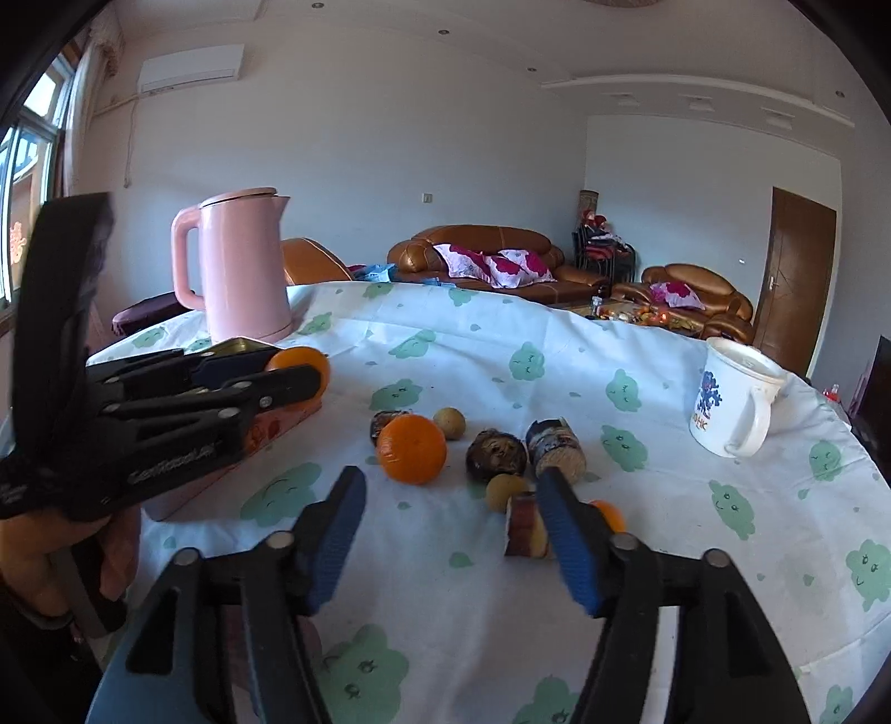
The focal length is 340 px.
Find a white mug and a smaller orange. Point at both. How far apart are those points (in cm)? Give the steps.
White mug: at (740, 385), depth ≈ 22.0 cm
Smaller orange: at (412, 448), depth ≈ 21.4 cm
Offset in the image plane ≈ 28.3 cm
Depth offset = 22.0 − 21.4 = 0.6 cm
Total distance = √(offset in the image plane² + depth offset²) = √(28.3² + 0.6²) = 28.3 cm
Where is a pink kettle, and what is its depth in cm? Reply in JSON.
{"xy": [239, 237], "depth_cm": 36.7}
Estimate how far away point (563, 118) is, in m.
3.206
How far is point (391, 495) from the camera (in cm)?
21.6
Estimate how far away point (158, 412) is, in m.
0.094
